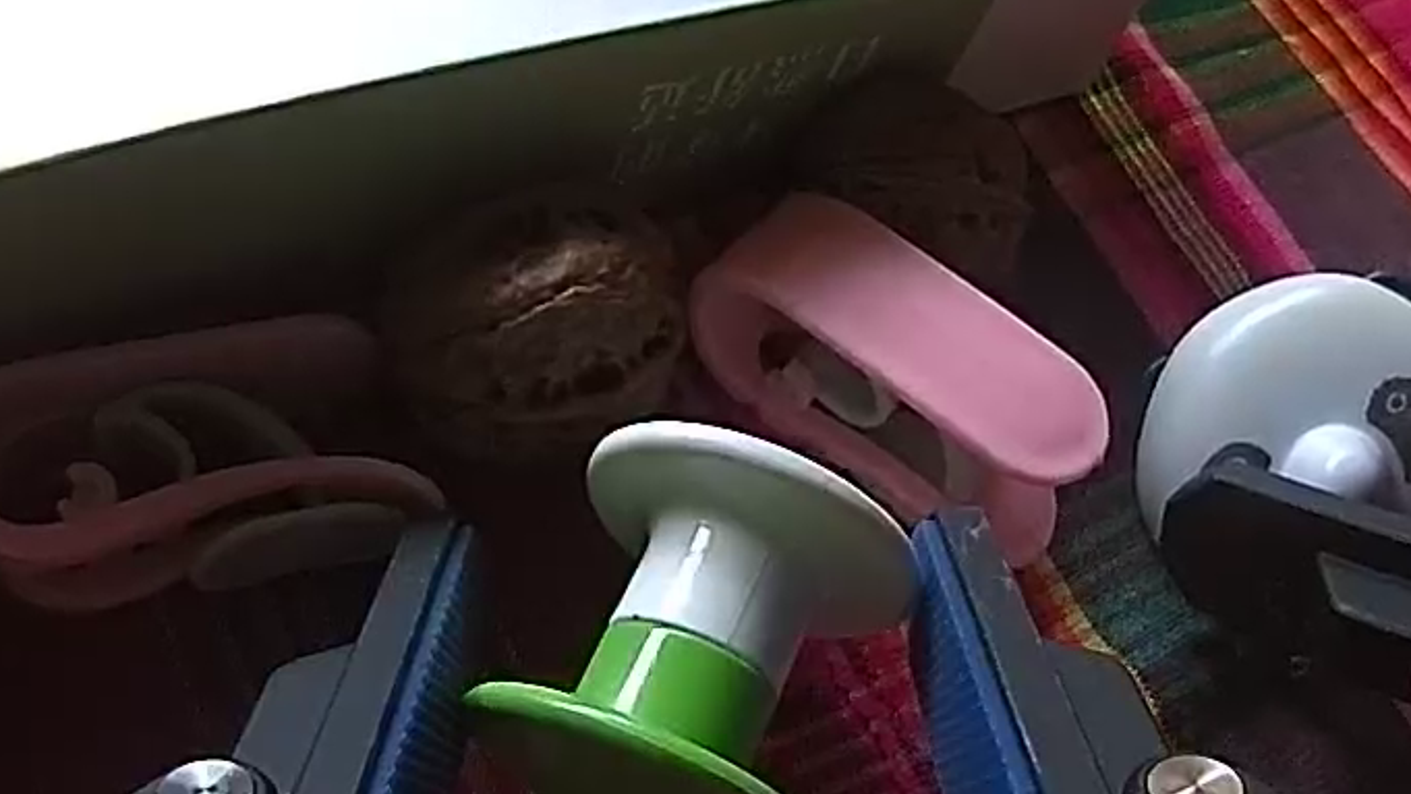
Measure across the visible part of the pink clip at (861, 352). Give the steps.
Physical size ~ 4.5 cm
Endpoints: (715, 261), (1070, 483)
Size in pixels = sqrt((1070 - 715)**2 + (483 - 261)**2) = 419 px
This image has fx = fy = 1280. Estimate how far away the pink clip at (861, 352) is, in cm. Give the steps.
Depth = focal length * physical size / size in pixels = 1280 * 4.5 / 419 = 13.7 cm
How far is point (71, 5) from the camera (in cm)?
16.1
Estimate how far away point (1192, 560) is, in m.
0.140
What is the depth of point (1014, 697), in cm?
8.8
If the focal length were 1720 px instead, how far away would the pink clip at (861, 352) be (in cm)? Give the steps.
Depth = focal length * physical size / size in pixels = 1720 * 4.5 / 419 = 18.5 cm
